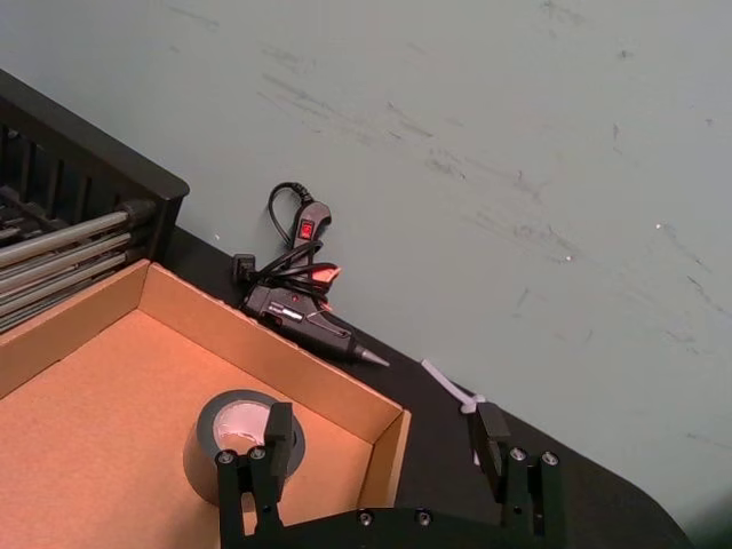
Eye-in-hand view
distance from the brown box at (92, 435) to the surface at (70, 413) is roughly 1.7 centimetres
The brown box at (92, 435) has a depth from the camera of 22.6 centimetres.
The depth at the surface at (308, 196) is 35.9 centimetres.
In camera coordinates, the surface at (622, 360) has a depth of 36.2 centimetres.
The picture puts the surface at (136, 391) at a depth of 25.7 centimetres.
Of the surface at (105, 247) and the surface at (229, 172), nearest the camera position is the surface at (105, 247).
